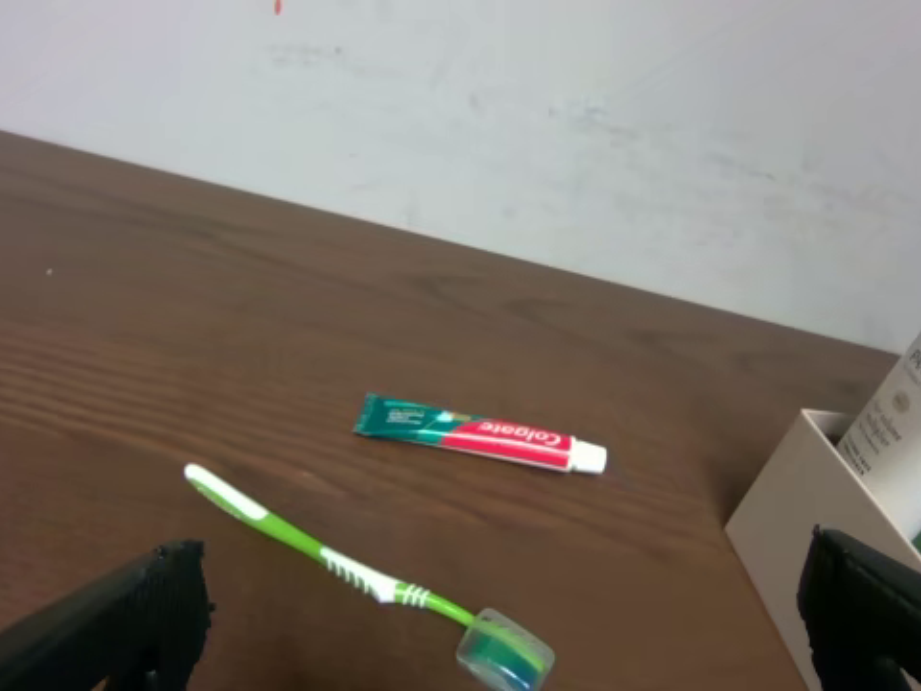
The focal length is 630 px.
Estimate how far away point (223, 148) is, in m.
0.58
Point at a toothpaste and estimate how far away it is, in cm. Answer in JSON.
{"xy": [417, 423], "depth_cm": 36.2}
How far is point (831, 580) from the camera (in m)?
0.09
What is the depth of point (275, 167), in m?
0.59
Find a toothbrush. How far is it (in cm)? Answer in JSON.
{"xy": [507, 655], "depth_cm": 25.2}
